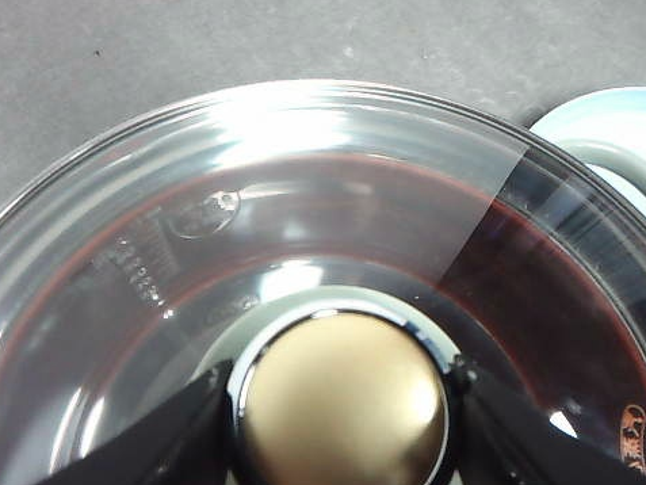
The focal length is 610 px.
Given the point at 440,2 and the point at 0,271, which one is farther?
the point at 440,2

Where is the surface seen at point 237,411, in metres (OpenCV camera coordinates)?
(-0.016, 0.031, 0.113)

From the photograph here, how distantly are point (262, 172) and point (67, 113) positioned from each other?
21.0cm

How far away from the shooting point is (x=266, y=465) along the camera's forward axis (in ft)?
0.347

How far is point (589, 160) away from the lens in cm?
35.8

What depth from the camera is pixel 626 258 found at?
0.624 feet

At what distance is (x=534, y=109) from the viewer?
14.91 inches

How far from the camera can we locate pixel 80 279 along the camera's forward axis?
198 millimetres

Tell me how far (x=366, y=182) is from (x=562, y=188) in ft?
0.210

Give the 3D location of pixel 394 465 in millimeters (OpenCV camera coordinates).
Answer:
(12, 38, 105)

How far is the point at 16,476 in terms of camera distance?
18.3cm

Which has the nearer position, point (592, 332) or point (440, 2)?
point (592, 332)

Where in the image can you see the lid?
[306, 268]

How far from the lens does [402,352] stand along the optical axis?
0.364ft

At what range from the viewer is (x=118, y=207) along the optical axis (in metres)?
0.200

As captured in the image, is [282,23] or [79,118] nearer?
[79,118]

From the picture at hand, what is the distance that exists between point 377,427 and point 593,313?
4.45 inches

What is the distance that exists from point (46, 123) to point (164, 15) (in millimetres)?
102
